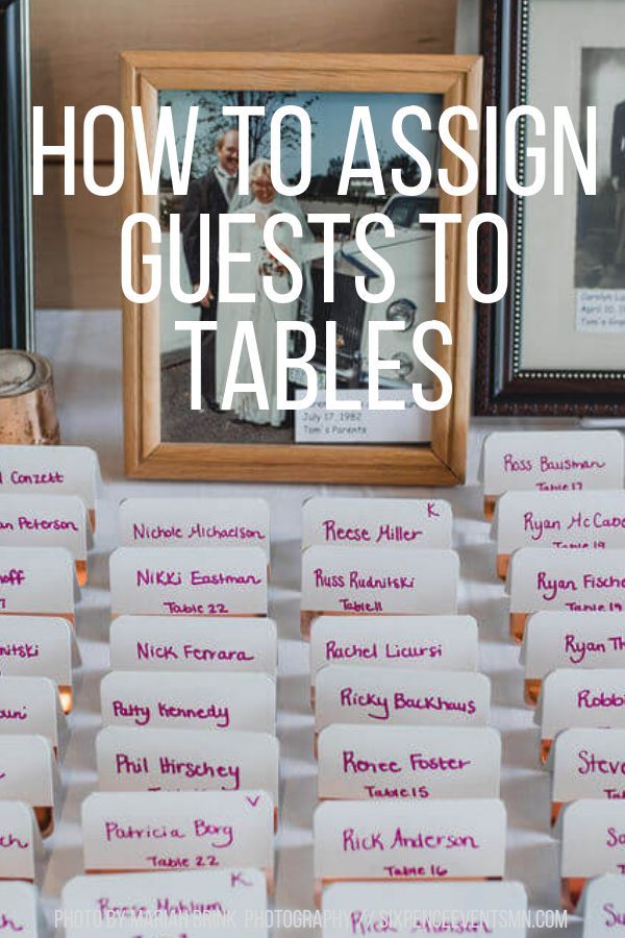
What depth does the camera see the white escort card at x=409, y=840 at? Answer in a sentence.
The picture puts the white escort card at x=409, y=840 at a depth of 4.6 ft.
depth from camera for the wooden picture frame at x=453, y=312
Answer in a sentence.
From the viewpoint of this photo, the wooden picture frame at x=453, y=312 is 5.6 ft away.
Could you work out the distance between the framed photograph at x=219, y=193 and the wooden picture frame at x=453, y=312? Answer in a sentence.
In the real scene, the framed photograph at x=219, y=193 and the wooden picture frame at x=453, y=312 are separated by 0.5 ft, point to point.
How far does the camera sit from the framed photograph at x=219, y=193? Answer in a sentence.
Relative to the camera, the framed photograph at x=219, y=193 sits at a depth of 5.5 ft.
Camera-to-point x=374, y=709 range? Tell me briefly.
The camera's distance to point x=374, y=709 comes out to 4.9 ft.
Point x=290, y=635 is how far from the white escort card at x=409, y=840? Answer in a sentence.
Taking depth into account, the white escort card at x=409, y=840 and point x=290, y=635 are 0.7 ft apart.
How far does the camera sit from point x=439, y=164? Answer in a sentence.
Judging by eye, point x=439, y=164 is 5.5 ft from the camera.
